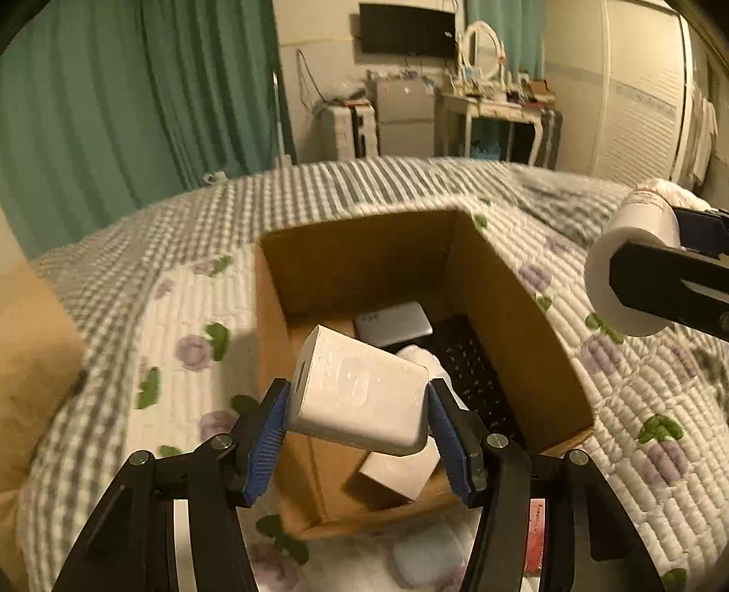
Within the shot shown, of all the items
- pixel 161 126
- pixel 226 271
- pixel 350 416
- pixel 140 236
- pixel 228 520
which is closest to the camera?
pixel 228 520

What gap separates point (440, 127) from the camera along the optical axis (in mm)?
1938

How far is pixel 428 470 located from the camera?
0.187 metres

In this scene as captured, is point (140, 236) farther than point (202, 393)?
Yes

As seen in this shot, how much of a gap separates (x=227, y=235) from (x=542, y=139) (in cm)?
253.8

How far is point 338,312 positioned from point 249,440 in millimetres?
235

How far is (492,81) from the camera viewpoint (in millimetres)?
1709

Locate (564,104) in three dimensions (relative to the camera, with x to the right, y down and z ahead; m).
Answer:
(1.661, -1.619, 1.619)

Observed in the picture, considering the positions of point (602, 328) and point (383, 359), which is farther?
point (602, 328)

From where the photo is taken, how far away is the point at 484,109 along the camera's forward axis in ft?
5.262

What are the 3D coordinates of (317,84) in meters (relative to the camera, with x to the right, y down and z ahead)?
(-0.316, -1.505, 1.672)

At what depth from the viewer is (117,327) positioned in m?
0.229

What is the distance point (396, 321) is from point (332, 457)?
0.429 ft

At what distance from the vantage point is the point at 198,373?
249 millimetres

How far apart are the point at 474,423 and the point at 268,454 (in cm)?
6.5

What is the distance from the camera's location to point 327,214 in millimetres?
420

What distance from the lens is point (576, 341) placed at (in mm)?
244

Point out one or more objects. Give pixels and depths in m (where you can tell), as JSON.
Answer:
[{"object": "box", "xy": [512, 317], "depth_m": 0.212}, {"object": "bedspread", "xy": [622, 393]}]
